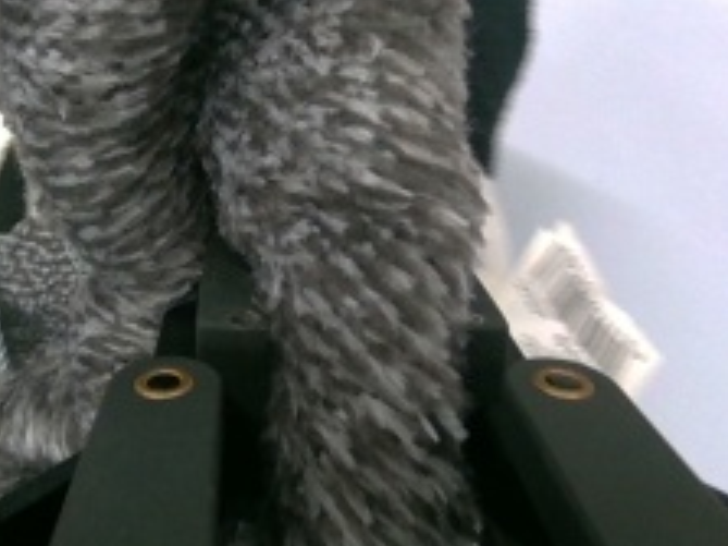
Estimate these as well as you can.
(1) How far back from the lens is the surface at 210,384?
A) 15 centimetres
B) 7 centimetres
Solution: B
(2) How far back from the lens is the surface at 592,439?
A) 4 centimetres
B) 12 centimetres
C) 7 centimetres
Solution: C
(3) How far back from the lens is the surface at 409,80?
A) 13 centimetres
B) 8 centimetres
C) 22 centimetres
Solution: B
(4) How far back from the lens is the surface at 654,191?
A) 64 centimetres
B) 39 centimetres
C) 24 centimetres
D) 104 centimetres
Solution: C
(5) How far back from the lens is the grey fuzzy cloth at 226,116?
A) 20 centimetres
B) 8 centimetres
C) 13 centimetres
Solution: B
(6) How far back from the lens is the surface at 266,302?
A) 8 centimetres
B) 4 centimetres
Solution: A
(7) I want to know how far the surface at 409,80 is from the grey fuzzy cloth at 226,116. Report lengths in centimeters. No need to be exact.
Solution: 2 centimetres
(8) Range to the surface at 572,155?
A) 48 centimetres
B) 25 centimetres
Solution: B
